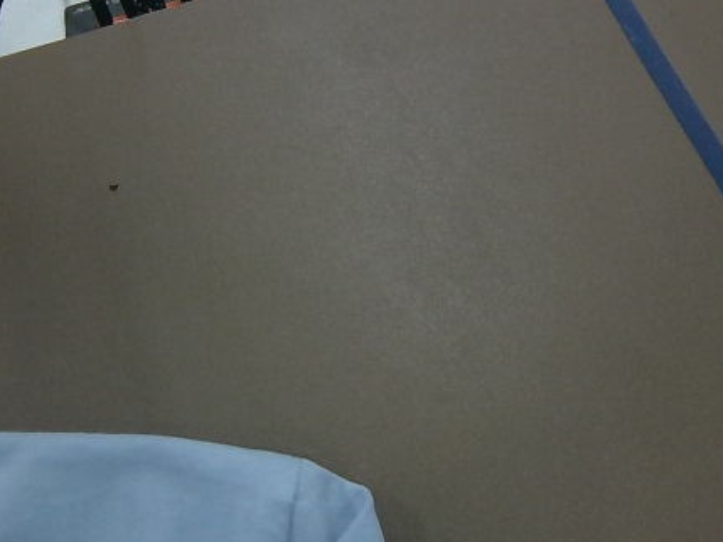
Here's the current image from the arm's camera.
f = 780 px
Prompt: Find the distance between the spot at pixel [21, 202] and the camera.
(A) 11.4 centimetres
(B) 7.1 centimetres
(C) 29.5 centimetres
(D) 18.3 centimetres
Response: (C)

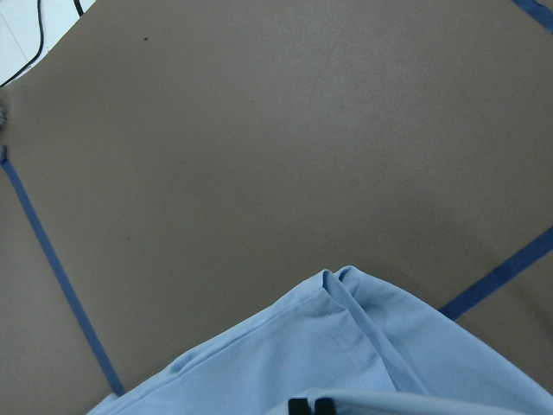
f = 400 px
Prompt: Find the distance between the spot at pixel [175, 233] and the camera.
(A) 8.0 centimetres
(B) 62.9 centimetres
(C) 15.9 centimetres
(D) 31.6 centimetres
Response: (D)

